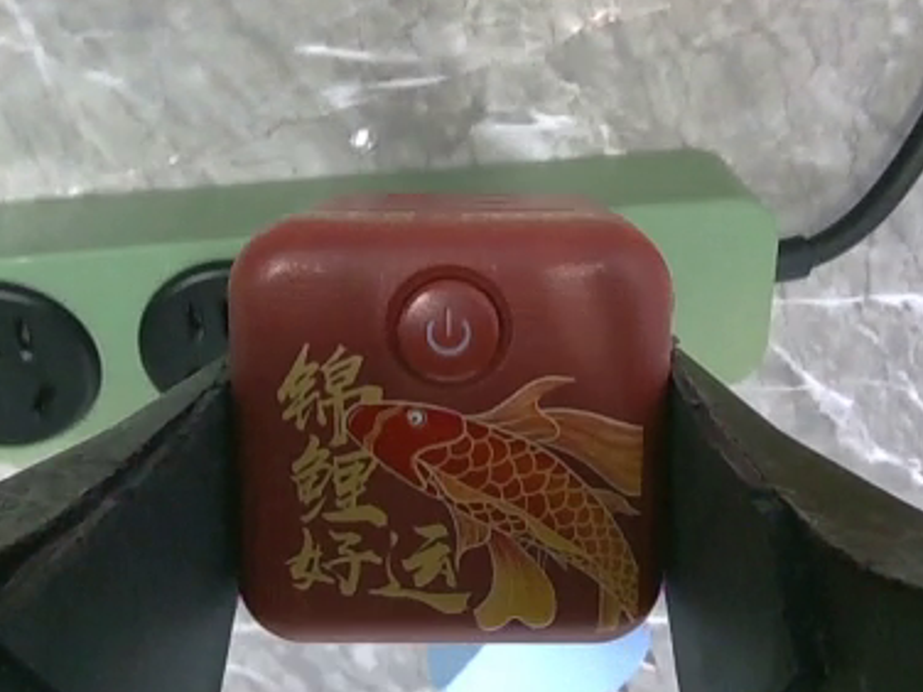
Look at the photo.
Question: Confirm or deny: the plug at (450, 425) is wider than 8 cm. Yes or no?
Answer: No.

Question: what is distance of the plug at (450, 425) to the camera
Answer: 12.2 cm.

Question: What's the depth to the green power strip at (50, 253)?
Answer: 18.0 cm.

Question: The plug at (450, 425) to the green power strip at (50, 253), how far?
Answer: 9.8 cm.

